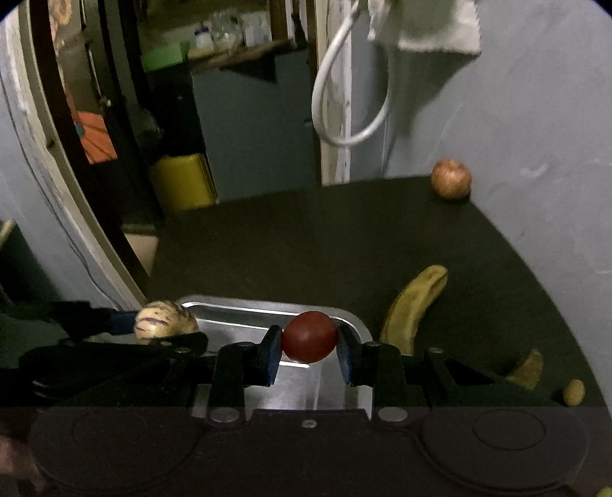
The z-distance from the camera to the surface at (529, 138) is 253mm.
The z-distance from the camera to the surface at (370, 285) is 301mm.
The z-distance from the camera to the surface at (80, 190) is 584mm.
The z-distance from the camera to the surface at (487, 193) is 365mm.
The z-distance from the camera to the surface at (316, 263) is 324mm.
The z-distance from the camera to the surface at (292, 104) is 920mm.
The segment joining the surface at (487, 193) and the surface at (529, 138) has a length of 123mm.
